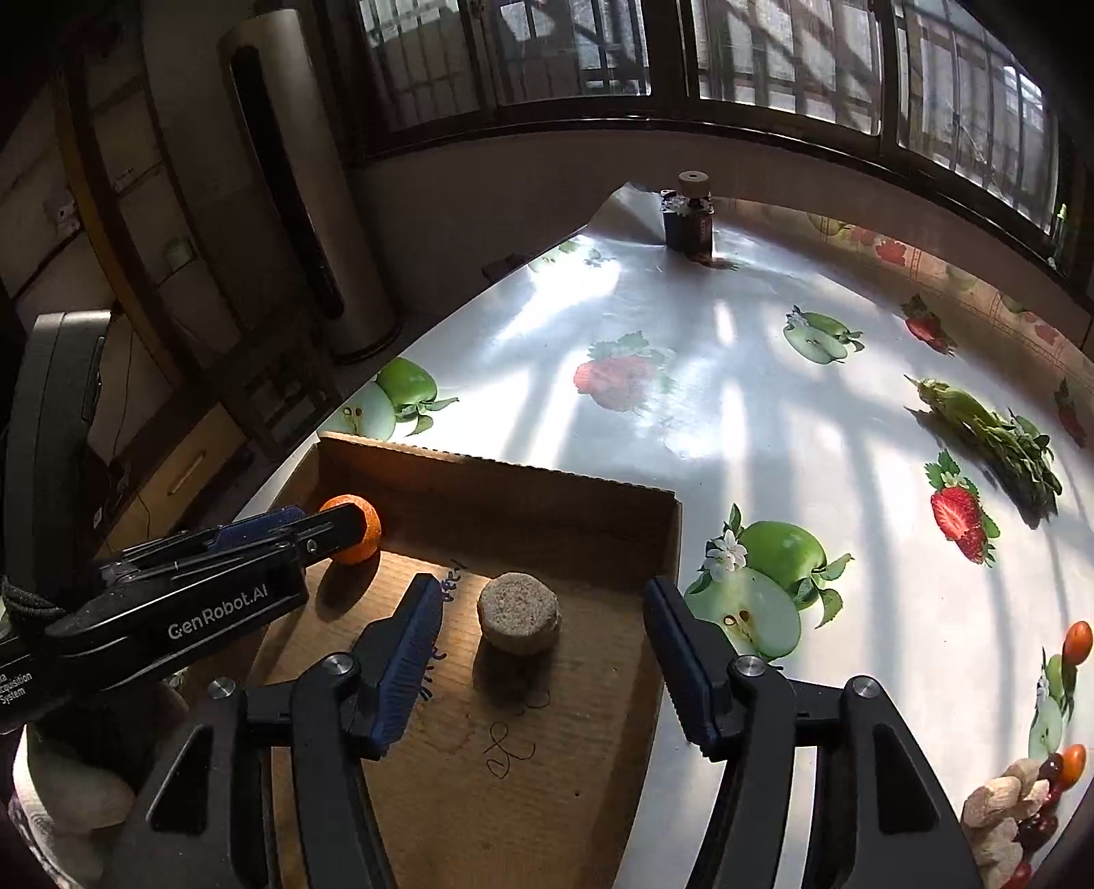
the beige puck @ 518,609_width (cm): 3.1
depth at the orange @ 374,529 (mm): 199
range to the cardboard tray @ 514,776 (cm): 13.5
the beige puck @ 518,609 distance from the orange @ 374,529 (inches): 3.6
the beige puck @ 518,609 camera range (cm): 15.1
